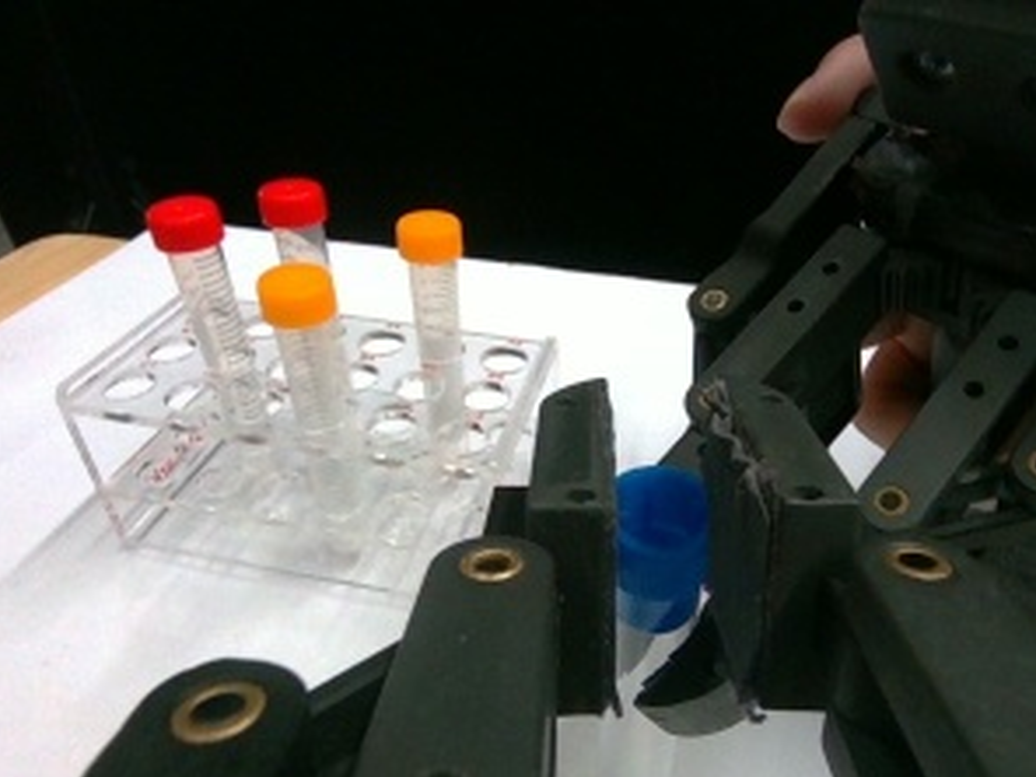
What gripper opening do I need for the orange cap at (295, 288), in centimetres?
2.0 centimetres wide.
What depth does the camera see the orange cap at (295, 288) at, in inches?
Somewhere near 8.4 inches.
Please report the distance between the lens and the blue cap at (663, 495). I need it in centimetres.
About 10.6 centimetres from the camera.
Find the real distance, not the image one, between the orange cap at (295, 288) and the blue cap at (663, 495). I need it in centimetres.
I'd say 15.1 centimetres.
